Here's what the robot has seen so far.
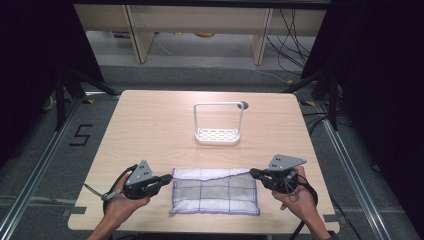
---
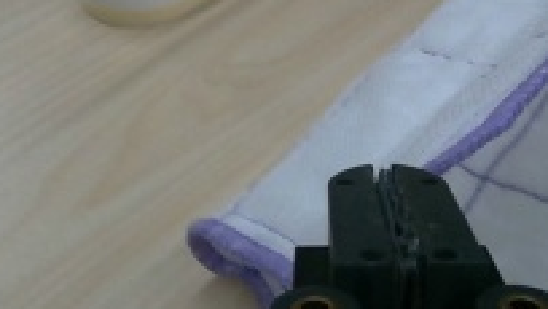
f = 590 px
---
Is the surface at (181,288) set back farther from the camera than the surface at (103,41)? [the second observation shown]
No.
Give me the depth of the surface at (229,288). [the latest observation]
~19.3 cm.
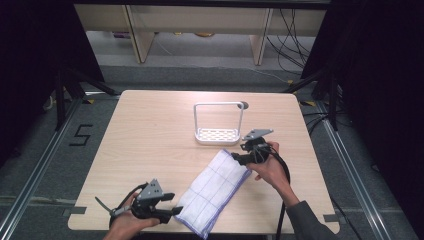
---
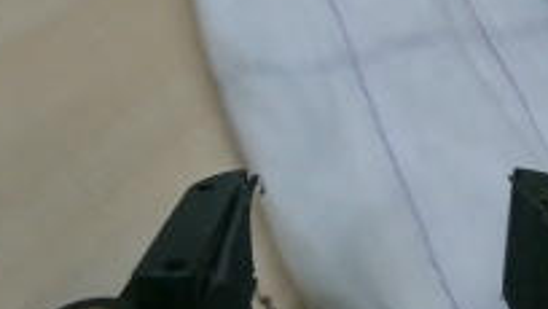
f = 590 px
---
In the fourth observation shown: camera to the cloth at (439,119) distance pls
~17.7 cm.
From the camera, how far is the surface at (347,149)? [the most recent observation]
~16.8 cm.
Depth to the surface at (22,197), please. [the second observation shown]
~22.5 cm.
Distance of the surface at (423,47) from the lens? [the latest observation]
~19.4 cm.
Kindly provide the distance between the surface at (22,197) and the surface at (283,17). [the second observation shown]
~14.1 cm.
